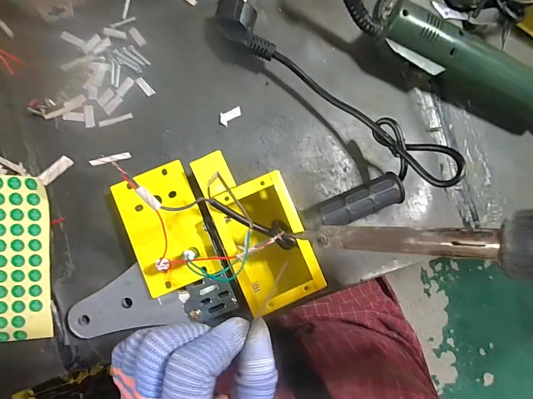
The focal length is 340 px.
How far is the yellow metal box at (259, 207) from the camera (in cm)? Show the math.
Endpoints: (217, 151), (284, 307)
True size ≈ 13.8 cm
Apparent size = sqrt((284 - 217)^2 + (307 - 151)^2) = 170 px
Distance from the camera = focal length * true size / apparent size = 340 * 13.8 / 170 = 27.6 cm
